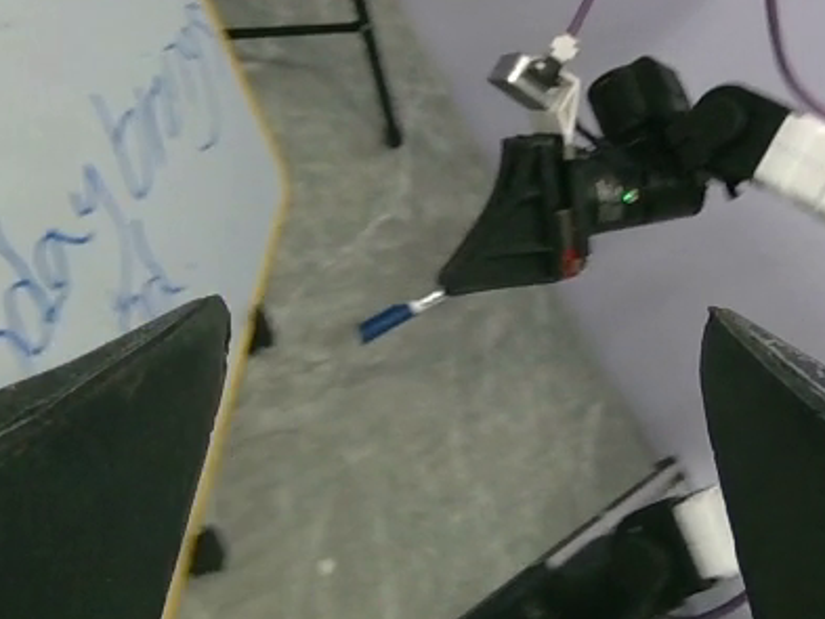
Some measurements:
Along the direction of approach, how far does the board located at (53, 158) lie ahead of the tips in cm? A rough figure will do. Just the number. 17
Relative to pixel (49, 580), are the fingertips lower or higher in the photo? higher
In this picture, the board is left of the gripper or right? left
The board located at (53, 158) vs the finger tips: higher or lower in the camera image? higher
